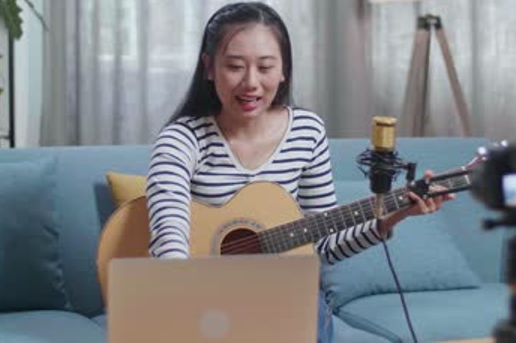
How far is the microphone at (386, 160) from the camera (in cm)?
143.0
